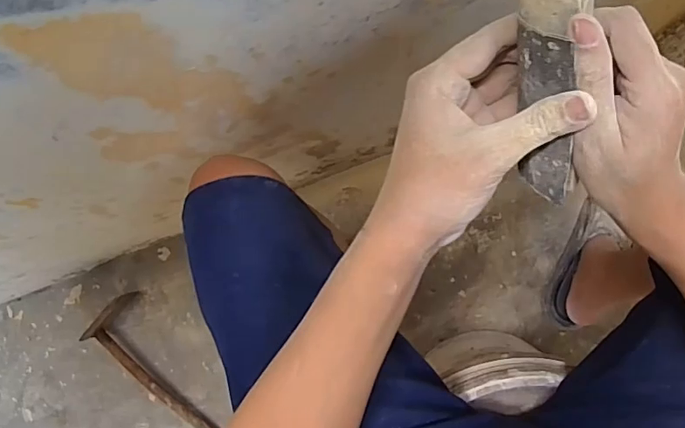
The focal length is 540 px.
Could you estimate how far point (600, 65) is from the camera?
0.765 ft

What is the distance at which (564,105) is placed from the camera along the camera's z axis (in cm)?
25.0

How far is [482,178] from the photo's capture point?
26.9 centimetres

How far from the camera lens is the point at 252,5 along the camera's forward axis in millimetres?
286

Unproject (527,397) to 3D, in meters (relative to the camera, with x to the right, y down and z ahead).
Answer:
(0.189, 0.202, 0.531)

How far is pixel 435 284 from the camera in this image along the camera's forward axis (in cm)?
89.3

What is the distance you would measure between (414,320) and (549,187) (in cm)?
62.0

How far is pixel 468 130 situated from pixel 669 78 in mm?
111

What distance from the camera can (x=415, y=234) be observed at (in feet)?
0.949

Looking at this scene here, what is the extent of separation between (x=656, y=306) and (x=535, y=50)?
0.998ft

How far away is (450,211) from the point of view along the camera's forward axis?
279mm

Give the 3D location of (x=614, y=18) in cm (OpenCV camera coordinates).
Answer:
(13.4, -9.7, 23.1)

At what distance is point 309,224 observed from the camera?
1.395ft

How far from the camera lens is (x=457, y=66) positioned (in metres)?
0.282

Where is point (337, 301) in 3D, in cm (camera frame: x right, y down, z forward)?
(-0.4, 5.1, 31.3)

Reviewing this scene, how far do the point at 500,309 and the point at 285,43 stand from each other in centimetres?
68.7
